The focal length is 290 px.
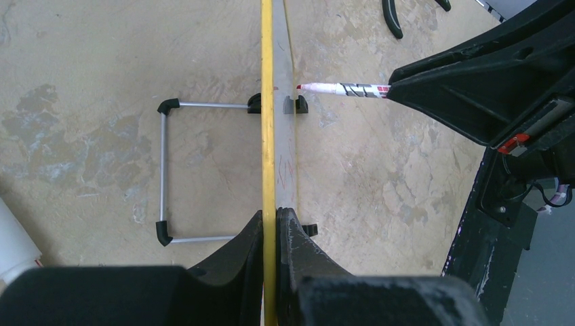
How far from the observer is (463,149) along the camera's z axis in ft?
1.442

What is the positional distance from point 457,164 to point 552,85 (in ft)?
0.958

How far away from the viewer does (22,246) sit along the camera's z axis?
0.251 m

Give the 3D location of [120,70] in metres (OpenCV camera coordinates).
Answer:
(-0.189, -0.104, 0.317)

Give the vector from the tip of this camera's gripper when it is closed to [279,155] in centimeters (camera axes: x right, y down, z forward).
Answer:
(0.1, -2.9, 0.5)

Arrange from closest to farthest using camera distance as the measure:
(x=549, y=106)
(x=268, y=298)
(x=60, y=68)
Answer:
(x=268, y=298) → (x=549, y=106) → (x=60, y=68)

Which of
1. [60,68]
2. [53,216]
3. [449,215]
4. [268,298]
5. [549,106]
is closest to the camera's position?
[268,298]

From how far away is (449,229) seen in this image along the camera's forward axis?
1.343ft

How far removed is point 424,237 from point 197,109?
33.7 centimetres

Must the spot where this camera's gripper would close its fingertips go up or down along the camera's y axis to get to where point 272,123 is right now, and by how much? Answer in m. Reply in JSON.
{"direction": "up", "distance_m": 0.043}

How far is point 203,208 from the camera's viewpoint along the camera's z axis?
320 millimetres

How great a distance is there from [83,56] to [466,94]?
366 mm

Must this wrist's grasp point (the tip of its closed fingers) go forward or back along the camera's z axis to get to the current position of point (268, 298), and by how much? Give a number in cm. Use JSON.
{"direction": "back", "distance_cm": 4.3}

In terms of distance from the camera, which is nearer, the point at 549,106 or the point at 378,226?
the point at 549,106

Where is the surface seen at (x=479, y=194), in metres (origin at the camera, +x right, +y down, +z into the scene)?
(0.280, 0.043, 0.432)

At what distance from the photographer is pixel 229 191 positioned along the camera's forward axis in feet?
1.086

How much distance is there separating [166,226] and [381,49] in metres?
0.372

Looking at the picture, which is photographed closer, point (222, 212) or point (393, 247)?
point (222, 212)

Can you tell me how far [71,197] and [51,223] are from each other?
0.029 meters

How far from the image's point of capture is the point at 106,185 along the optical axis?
0.972ft

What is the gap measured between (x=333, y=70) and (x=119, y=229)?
31.9 centimetres

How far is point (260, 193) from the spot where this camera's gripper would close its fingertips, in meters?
0.196

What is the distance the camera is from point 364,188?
0.381 meters

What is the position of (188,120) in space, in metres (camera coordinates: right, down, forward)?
(-0.118, -0.051, 0.330)

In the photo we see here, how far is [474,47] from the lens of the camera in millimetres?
190

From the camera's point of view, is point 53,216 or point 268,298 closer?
point 268,298

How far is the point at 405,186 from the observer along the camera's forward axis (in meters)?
0.400
